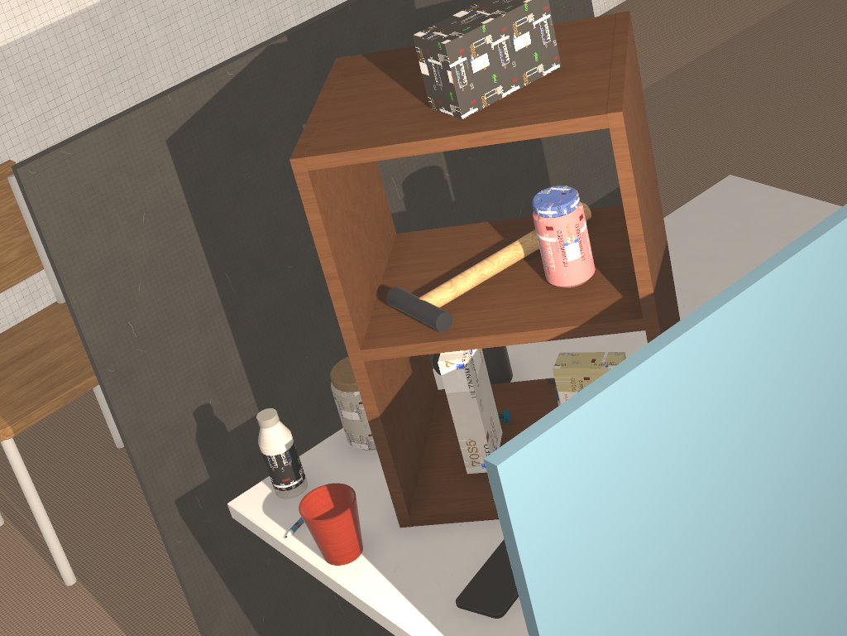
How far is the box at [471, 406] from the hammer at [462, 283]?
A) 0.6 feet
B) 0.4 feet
A)

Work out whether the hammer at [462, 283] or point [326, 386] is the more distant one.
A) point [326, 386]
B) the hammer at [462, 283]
A)

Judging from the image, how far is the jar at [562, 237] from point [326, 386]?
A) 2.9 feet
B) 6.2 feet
A)

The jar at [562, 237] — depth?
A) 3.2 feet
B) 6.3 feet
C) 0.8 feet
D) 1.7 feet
B)

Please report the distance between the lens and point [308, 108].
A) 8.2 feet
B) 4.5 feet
A)

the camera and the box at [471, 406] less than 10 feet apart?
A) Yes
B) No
A)

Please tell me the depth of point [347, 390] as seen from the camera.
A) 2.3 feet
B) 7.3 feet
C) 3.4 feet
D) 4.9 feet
B)

